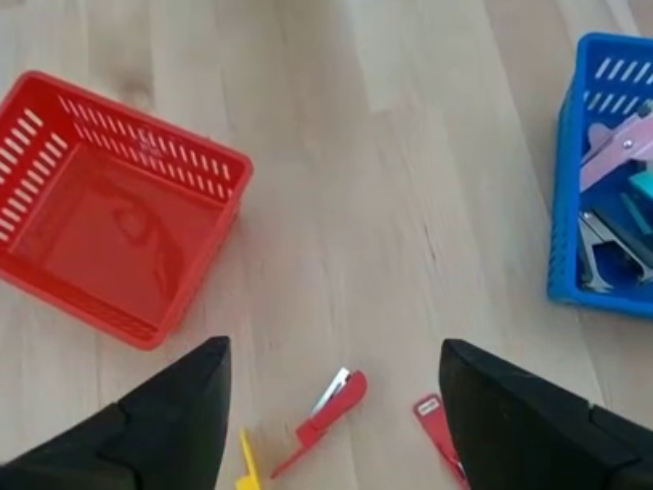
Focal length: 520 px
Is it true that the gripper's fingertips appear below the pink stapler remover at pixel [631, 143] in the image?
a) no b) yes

b) yes

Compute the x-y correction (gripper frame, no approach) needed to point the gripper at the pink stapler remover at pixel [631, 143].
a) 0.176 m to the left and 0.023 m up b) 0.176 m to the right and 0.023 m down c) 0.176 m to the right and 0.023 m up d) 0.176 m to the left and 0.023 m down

c) 0.176 m to the right and 0.023 m up

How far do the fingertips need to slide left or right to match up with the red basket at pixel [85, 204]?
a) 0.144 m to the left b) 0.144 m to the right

a) 0.144 m to the left

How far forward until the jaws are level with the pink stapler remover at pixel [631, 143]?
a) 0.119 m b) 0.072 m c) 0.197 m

c) 0.197 m

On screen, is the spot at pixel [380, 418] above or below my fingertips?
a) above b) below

b) below

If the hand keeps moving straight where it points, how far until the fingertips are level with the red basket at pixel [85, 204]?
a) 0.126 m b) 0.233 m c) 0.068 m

b) 0.233 m

